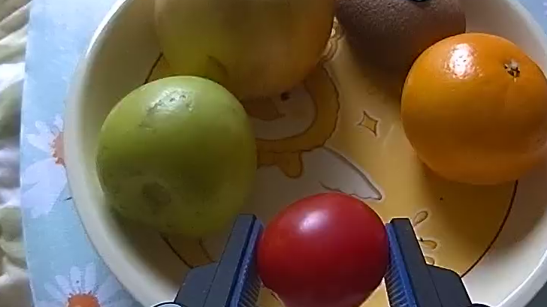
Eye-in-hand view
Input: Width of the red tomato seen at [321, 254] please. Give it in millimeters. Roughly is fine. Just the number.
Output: 31
